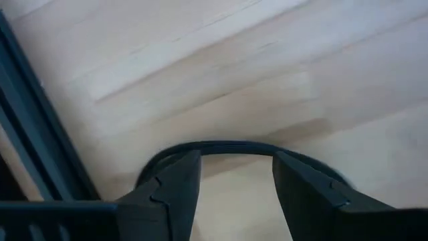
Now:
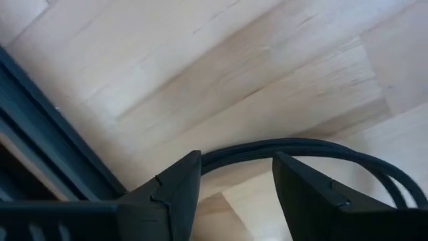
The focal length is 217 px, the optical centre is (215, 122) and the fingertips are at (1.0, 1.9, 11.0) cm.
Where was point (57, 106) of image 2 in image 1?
[42, 82]
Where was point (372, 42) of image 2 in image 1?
[313, 71]
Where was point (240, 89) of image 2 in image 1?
[212, 91]
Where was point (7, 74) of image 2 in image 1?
[5, 47]
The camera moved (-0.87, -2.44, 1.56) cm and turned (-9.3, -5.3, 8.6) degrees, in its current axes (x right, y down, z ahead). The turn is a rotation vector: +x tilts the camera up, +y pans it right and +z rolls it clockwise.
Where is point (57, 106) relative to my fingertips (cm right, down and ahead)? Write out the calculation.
Same point in image 1: (42, 82)
Lens distortion: small
Corrected for the turn = (42, 82) rotated by (9.3, 5.3, -8.6) degrees = (61, 73)
Parallax in y = 73 - 106 = -33 px
Pixels from centre = 73 - 122 = -49 px
Depth = (focal length × move down - pixels from centre × move ahead) / parallax = (217 × (-2.44) - (-49) × 1.56) / (-33) = (-529.48 - (-76.44)) / (-33) = -453.04 / (-33) = 13.7 cm
Right of the camera = (x - centre x) × depth / focal length = (57 - 215) × 13.7 / 217 = -10.0 cm
Down from the camera = (y - centre y) × depth / focal length = (106 - 122) × 13.7 / 217 = -1.0 cm
Offset = (right, down, depth) - fingertips = (-10.0, -1.0, 13.7) - (1.0, 1.9, 11.0) = (-11.0, -2.9, 2.7) cm
If I closed now, would that point be between the fingertips? no
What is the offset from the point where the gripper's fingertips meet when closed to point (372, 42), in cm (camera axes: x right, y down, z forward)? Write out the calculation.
Same point in image 1: (313, 71)
Lens distortion: small
Corrected for the turn = (313, 71) rotated by (9.3, 5.3, -8.6) degrees = (333, 11)
Parallax in x = 333 - 372 = -39 px
Pixels from centre = 333 - 215 = 118 px
Depth = (focal length × move right - pixels from centre × move ahead) / parallax = (217 × (-0.87) - 118 × 1.56) / (-39) = (-188.79 - 184.08) / (-39) = -372.87 / (-39) = 9.6 cm
Right of the camera = (x - centre x) × depth / focal length = (372 - 215) × 9.6 / 217 = 6.9 cm
Down from the camera = (y - centre y) × depth / focal length = (42 - 122) × 9.6 / 217 = -3.5 cm
Offset = (right, down, depth) - fingertips = (6.9, -3.5, 9.6) - (1.0, 1.9, 11.0) = (5.9, -5.4, -1.4) cm
If I closed now, would that point be between the fingertips? no
